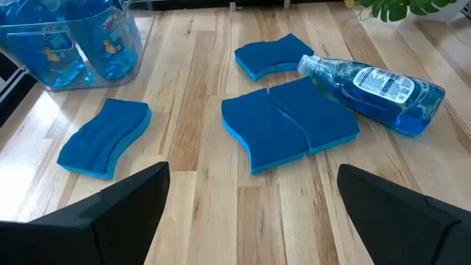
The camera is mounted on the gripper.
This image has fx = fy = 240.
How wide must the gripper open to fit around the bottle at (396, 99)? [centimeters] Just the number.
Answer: 5.8
